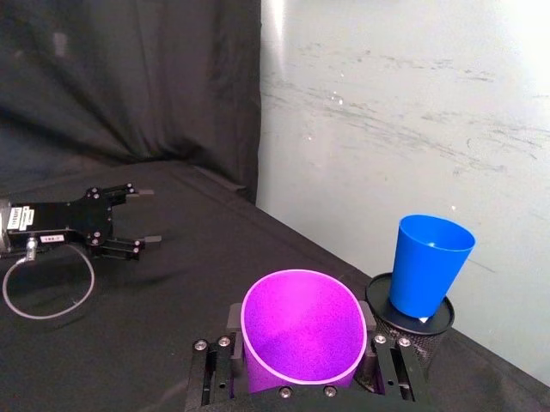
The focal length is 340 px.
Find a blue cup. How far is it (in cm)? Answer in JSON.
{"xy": [434, 248], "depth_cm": 26.9}
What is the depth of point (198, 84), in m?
0.76
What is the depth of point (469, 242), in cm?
29.0
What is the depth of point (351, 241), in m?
0.88
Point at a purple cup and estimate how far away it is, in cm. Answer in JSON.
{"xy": [302, 321], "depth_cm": 16.8}
